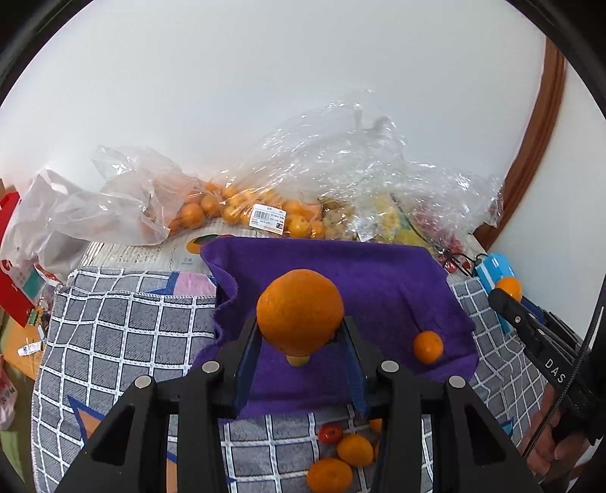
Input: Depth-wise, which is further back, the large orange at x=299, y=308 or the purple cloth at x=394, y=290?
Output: the purple cloth
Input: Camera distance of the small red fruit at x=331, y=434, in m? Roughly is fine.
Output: about 0.18 m
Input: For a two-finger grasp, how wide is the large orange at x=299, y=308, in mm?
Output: about 42 mm
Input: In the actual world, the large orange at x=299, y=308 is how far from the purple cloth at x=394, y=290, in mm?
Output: about 272 mm
